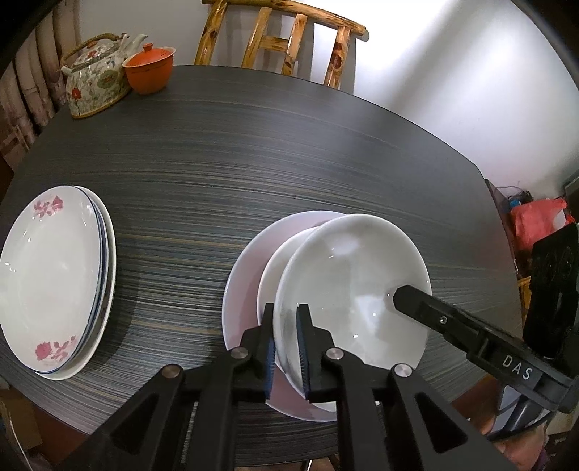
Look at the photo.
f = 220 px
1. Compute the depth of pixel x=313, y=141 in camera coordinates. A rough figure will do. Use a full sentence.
The range from the camera to pixel x=313, y=141 is 28 centimetres.
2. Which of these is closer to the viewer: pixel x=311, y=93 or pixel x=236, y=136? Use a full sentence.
Comparing how far pixel x=311, y=93 and pixel x=236, y=136 are from the camera, the nearer is pixel x=236, y=136.
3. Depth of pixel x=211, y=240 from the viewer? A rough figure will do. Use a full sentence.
The camera sees pixel x=211, y=240 at a depth of 19 centimetres.
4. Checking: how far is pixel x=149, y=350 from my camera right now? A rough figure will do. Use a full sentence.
In camera coordinates, pixel x=149, y=350 has a depth of 14 centimetres.
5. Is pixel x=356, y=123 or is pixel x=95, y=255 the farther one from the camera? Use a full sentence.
Of pixel x=356, y=123 and pixel x=95, y=255, the more remote from the camera is pixel x=356, y=123.
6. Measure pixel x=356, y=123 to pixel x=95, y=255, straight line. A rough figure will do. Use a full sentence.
The straight-line distance between pixel x=356, y=123 and pixel x=95, y=255 is 41 centimetres.
